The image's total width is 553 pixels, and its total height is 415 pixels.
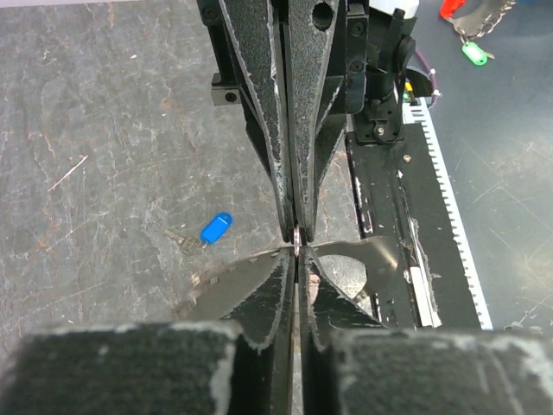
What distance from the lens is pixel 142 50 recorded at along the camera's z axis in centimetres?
64.1

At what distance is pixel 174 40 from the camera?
2.132ft

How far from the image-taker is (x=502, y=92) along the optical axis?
0.557 metres

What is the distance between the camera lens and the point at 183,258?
0.468 metres

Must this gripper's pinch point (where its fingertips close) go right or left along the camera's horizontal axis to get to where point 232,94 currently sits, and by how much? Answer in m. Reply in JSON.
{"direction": "left", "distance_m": 0.031}

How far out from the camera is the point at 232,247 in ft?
1.543

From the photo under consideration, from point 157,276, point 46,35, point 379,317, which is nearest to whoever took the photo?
point 379,317

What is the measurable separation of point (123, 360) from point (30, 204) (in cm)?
57.6

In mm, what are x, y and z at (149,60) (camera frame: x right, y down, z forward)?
(-208, -243, 630)

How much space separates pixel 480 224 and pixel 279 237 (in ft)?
0.850

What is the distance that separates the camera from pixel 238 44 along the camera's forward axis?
0.135 metres

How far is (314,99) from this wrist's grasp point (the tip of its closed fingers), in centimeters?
6.0

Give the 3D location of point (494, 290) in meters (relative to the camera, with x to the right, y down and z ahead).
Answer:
(0.258, 0.098, 0.423)

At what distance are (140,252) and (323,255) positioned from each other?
0.745ft

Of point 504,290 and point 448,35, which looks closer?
point 504,290

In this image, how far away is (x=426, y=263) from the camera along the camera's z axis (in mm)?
442

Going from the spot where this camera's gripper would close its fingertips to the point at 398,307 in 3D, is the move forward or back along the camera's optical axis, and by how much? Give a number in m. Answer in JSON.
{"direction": "forward", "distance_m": 0.275}

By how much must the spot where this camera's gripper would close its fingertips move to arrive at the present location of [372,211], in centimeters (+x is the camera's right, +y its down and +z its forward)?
(11.8, -1.4, 33.2)

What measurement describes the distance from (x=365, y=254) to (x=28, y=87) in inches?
22.96

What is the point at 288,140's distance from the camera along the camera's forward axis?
0.136 metres

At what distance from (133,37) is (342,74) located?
606 mm

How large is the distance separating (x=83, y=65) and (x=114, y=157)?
0.205 meters

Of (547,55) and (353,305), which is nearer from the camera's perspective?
(353,305)

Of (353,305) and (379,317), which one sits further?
(379,317)

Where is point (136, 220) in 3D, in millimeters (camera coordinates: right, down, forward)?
(-179, 17, 495)

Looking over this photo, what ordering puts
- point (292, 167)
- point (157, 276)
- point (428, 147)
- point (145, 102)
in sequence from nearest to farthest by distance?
point (292, 167) → point (157, 276) → point (428, 147) → point (145, 102)

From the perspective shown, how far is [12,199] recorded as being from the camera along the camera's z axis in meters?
0.521
